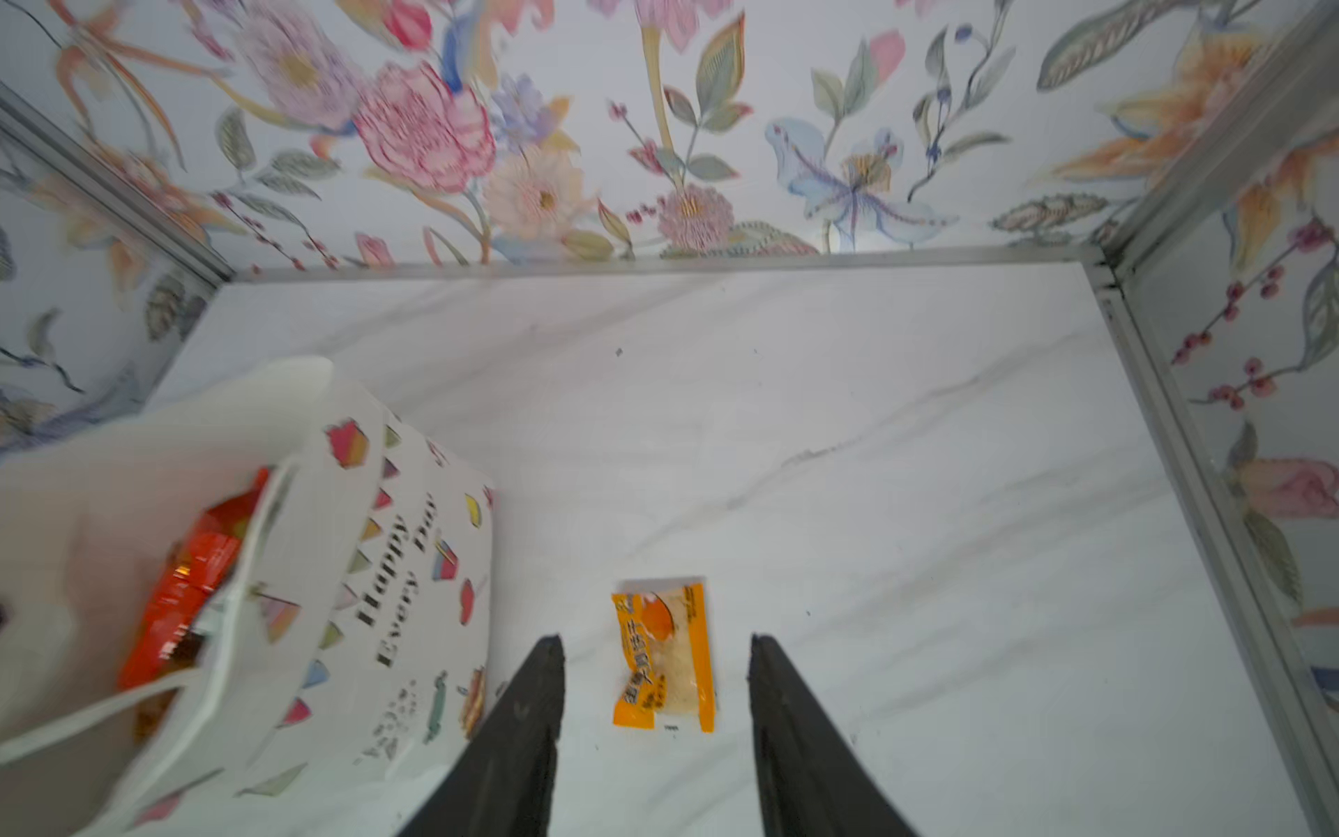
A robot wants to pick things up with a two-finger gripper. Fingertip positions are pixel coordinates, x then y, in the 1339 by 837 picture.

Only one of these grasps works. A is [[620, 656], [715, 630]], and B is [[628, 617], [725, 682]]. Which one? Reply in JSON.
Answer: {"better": "A", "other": "finger_hits_object"}

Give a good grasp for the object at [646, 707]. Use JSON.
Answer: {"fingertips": [[614, 656], [721, 635]]}

